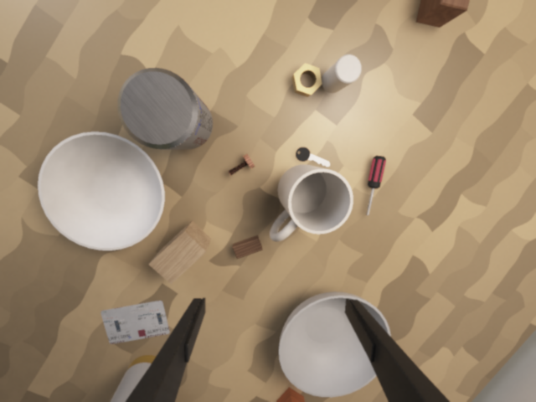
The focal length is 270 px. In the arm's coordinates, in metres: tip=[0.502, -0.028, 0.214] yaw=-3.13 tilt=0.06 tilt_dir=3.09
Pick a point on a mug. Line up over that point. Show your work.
Mug: pixel (311, 201)
Spot straight below the gripper: (256, 211)
Gap right in the image: about 0.076 m
Gap up in the image: about 0.015 m
Image right, in the arm's axes = (cos(yaw), sin(yaw)) = (cos(-3.13), sin(-3.13)) = (-1.000, -0.012)
Image up, in the arm's axes = (-sin(yaw), cos(yaw)) = (0.012, -1.000)
Move = gap right * image right + gap up * image up = 0.076 * (-1.000, -0.012) + 0.015 * (0.012, -1.000) = (-0.076, -0.016) m
New position = tip + move = (0.502, -0.028) + (-0.076, -0.016) = (0.426, -0.044) m
Distance to move = sqrt((-0.076)^2 + (-0.016)^2) = 0.078 m
Lined up before the move (within 0.02 m)? 0.078 >= 0.02, so no
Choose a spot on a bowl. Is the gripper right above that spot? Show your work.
Bowl: pixel (100, 191)
Spot straight below the gripper: (256, 211)
Gap right in the image: about -0.201 m
Gap up in the image: about 0.027 m
Image right, in the arm's axes = (cos(yaw), sin(yaw)) = (cos(-3.13), sin(-3.13)) = (-1.000, -0.012)
Image up, in the arm's axes = (-sin(yaw), cos(yaw)) = (0.012, -1.000)
Move = gap right * image right + gap up * image up = -0.201 * (-1.000, -0.012) + 0.027 * (0.012, -1.000) = (0.201, -0.025) m
New position = tip + move = (0.502, -0.028) + (0.201, -0.025) = (0.703, -0.053) m
Distance to move = sqrt(0.201^2 + (-0.025)^2) = 0.203 m
Lined up (within 0.02 m)? 0.203 >= 0.02, so no
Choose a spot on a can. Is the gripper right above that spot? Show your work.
Can: pixel (163, 110)
Spot straight below the gripper: (256, 211)
Gap right in the image: about -0.085 m
Gap up in the image: about 0.114 m
Image right, in the arm's axes = (cos(yaw), sin(yaw)) = (cos(-3.13), sin(-3.13)) = (-1.000, -0.012)
Image up, in the arm's axes = (-sin(yaw), cos(yaw)) = (0.012, -1.000)
Move = gap right * image right + gap up * image up = -0.085 * (-1.000, -0.012) + 0.114 * (0.012, -1.000) = (0.086, -0.113) m
New position = tip + move = (0.502, -0.028) + (0.086, -0.113) = (0.588, -0.141) m
Distance to move = sqrt(0.086^2 + (-0.113)^2) = 0.142 m
Lined up (within 0.02 m)? 0.142 >= 0.02, so no
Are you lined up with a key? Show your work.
Key: pixel (307, 156)
Spot straight below the gripper: (256, 211)
Gap right in the image: about 0.067 m
Gap up in the image: about 0.077 m
Image right, in the arm's axes = (cos(yaw), sin(yaw)) = (cos(-3.13), sin(-3.13)) = (-1.000, -0.012)
Image up, in the arm's axes = (-sin(yaw), cos(yaw)) = (0.012, -1.000)
Move = gap right * image right + gap up * image up = 0.067 * (-1.000, -0.012) + 0.077 * (0.012, -1.000) = (-0.066, -0.078) m
New position = tip + move = (0.502, -0.028) + (-0.066, -0.078) = (0.436, -0.106) m
Distance to move = sqrt((-0.066)^2 + (-0.078)^2) = 0.102 m
Lined up (within 0.02 m)? 0.102 >= 0.02, so no
